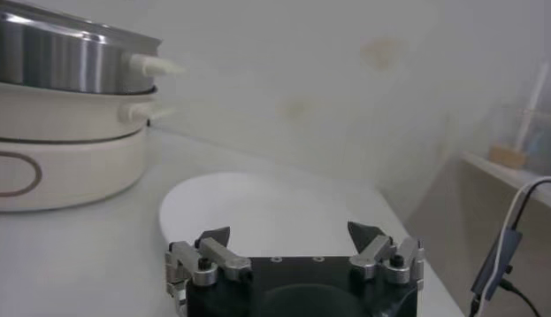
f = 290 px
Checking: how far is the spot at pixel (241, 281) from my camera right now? 14.6 centimeters
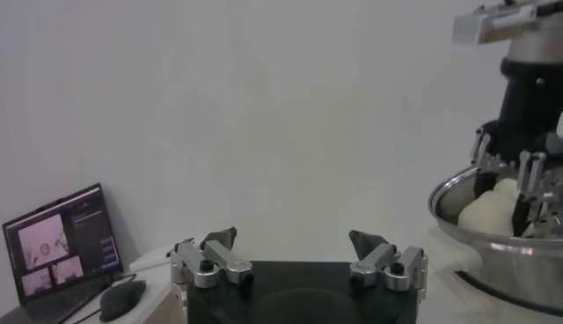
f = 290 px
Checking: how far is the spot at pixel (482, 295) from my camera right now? 31.1 centimeters
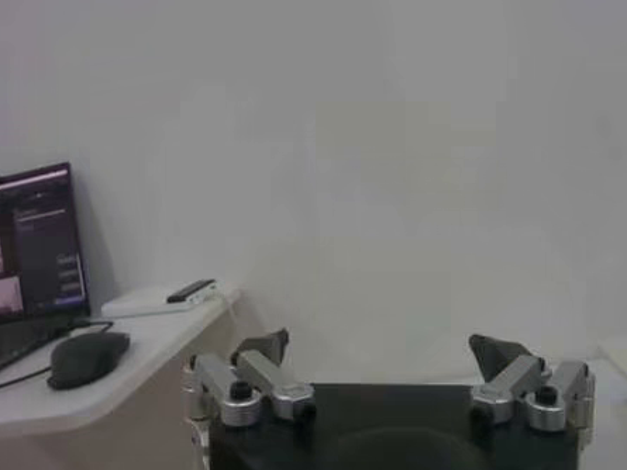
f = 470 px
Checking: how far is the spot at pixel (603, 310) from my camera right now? 63.0 centimeters
